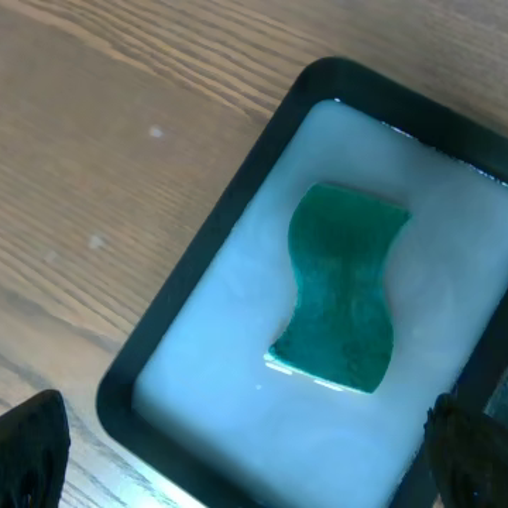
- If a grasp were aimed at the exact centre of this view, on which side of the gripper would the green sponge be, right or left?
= right
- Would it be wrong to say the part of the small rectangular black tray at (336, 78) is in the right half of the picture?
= no
